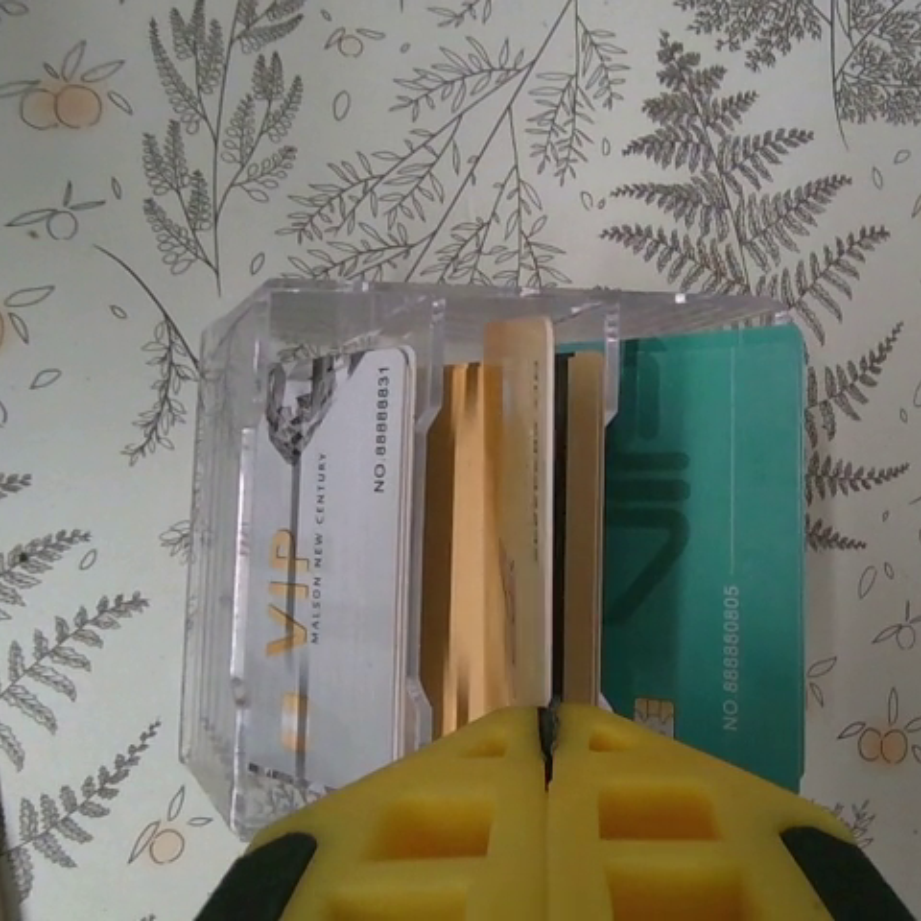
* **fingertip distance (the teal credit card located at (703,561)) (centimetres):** 6.2
